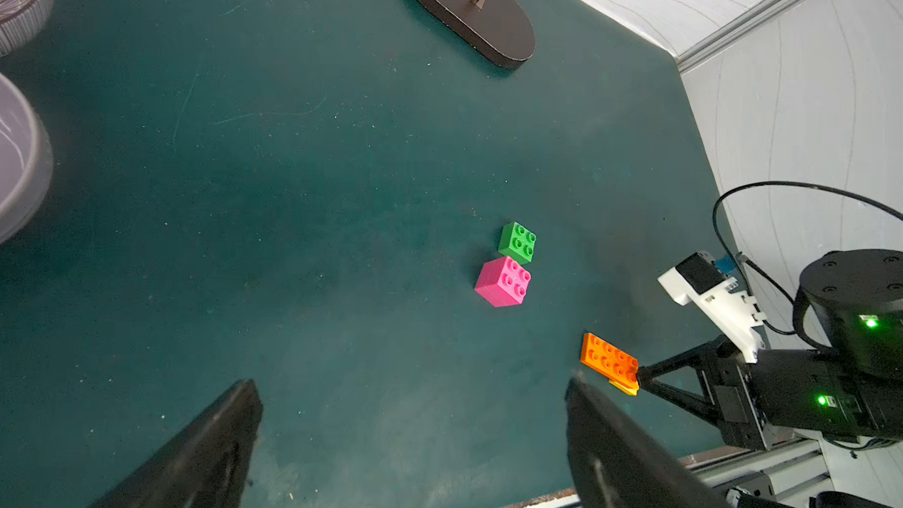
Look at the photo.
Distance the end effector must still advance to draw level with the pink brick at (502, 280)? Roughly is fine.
188 mm along the approach axis.
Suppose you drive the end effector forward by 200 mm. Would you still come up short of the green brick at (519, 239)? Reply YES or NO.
YES.
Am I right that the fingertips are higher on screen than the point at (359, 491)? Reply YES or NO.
YES.
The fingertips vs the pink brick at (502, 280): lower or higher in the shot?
The fingertips are lower in the shot.
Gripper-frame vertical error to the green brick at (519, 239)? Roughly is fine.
You'd move 97 mm down.
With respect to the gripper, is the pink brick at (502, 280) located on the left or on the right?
Right, no doubt.
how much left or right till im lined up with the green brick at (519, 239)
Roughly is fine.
It comes to 108 mm to the right.
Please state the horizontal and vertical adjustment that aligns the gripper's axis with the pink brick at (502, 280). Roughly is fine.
You'd move 79 mm to the right and 106 mm down.
